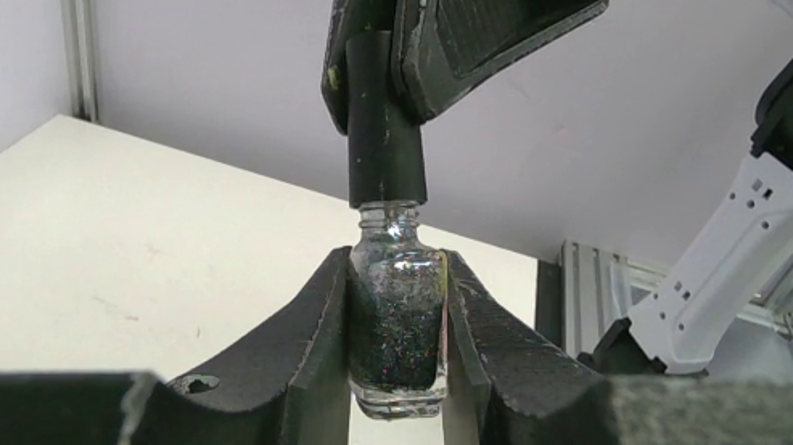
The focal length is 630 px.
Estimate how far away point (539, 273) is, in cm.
84.3
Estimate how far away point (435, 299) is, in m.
0.124
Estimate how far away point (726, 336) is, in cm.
80.2
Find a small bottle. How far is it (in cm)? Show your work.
Location: (398, 277)
Edge pixels: (397, 201), (397, 418)
Size in pixels = 418 - 201 = 217 px
Actual size ≈ 4.3 cm
Distance from the camera = focal length × actual size / size in pixels = 630 × 4.3 / 217 = 12.5 cm
